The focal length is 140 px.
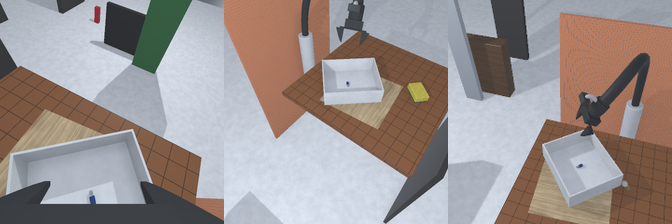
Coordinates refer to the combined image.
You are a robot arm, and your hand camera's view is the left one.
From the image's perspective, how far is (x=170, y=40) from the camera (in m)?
1.335

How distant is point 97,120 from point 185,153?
285 millimetres

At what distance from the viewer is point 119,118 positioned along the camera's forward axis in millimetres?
448

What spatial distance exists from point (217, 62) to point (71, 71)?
6.834ft

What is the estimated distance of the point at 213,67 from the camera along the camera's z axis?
192.2 centimetres

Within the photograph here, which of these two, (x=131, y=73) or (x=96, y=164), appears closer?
(x=96, y=164)

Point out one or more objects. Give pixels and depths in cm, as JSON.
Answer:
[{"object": "plug", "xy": [92, 198], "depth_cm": 31.2}, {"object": "bin", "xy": [84, 170], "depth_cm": 35.1}]

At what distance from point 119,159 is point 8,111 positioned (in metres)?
0.366

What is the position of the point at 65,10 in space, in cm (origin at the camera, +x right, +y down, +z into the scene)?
(-77.1, -166.2, 220.8)

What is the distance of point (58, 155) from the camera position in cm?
35.4

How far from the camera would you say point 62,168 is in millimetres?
346

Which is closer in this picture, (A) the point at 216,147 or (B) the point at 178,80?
(A) the point at 216,147

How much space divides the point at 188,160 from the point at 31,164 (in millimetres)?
435

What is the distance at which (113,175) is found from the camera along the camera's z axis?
35.3 centimetres

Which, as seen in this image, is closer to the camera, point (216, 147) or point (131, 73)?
point (216, 147)

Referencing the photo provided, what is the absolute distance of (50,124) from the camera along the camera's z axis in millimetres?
408

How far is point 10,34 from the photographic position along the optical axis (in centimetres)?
177.9

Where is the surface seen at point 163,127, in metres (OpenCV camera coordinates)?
(0.501, 0.149, 1.325)
